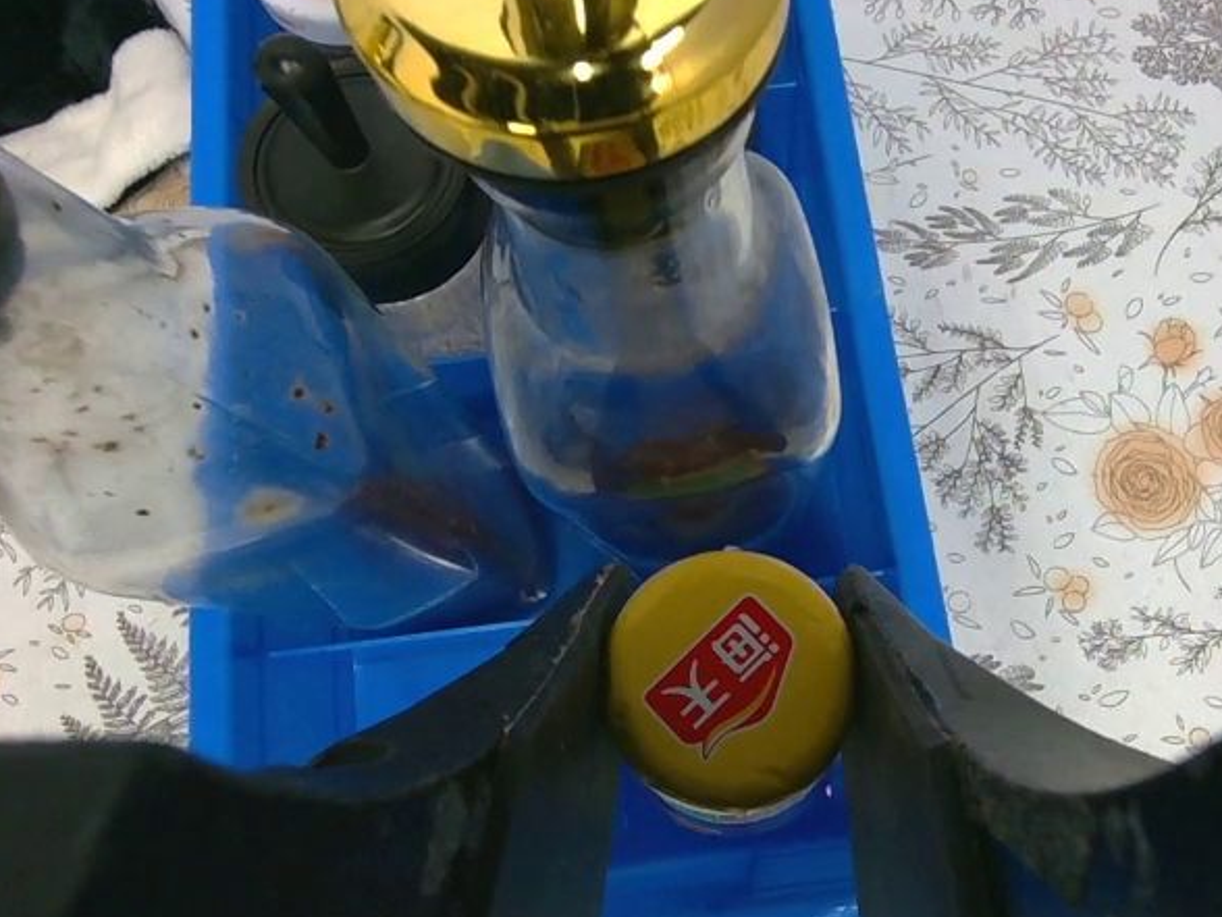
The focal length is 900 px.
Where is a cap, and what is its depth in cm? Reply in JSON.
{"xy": [730, 637], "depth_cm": 11.7}
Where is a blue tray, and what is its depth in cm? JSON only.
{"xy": [724, 897], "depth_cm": 23.2}
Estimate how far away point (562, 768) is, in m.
0.088
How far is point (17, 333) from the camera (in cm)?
9.5
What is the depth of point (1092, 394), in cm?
33.7
